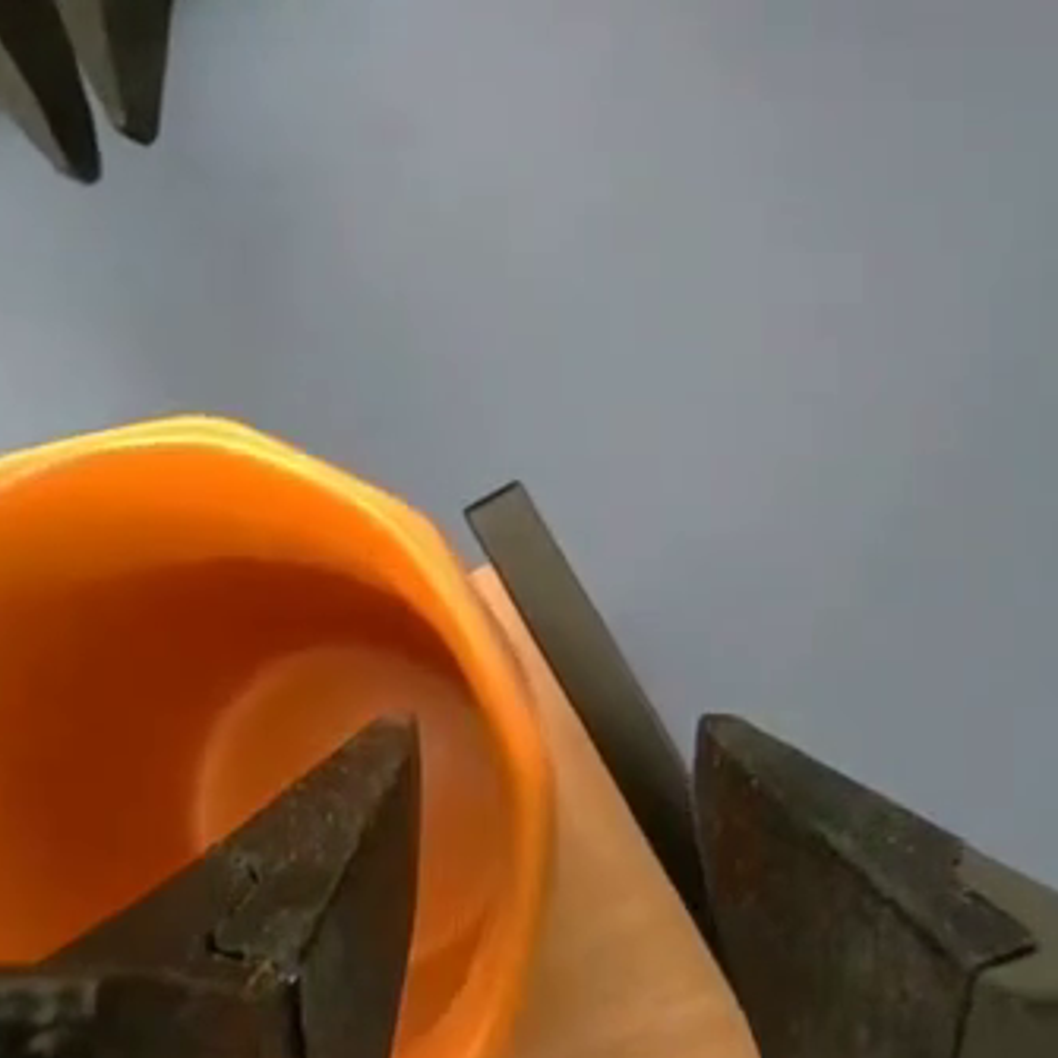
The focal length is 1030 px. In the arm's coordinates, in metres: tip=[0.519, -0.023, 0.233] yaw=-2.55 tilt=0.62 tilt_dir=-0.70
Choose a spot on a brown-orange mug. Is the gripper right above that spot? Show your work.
Brown-orange mug: at (108, 696)
Going straight down, the gripper lands at: (597, 779)
Gap right in the picture ~ -0.070 m
Gap up in the picture ~ 0.012 m
Picture right, in the arm's axes = (cos(yaw), sin(yaw)) = (cos(-2.55), sin(-2.55)) = (-0.830, -0.558)
Picture up, in the arm's axes = (-sin(yaw), cos(yaw)) = (0.558, -0.830)
Move = gap right * picture right + gap up * picture up = -0.070 * (-0.830, -0.558) + 0.012 * (0.558, -0.830) = (0.065, 0.029) m
Target = tip + move = (0.519, -0.023) + (0.065, 0.029) = (0.584, 0.006) m
Length of the move = sqrt(0.065**2 + 0.029**2) = 0.071 m
Lined up (within 0.02 m)? 0.071 >= 0.02, so no
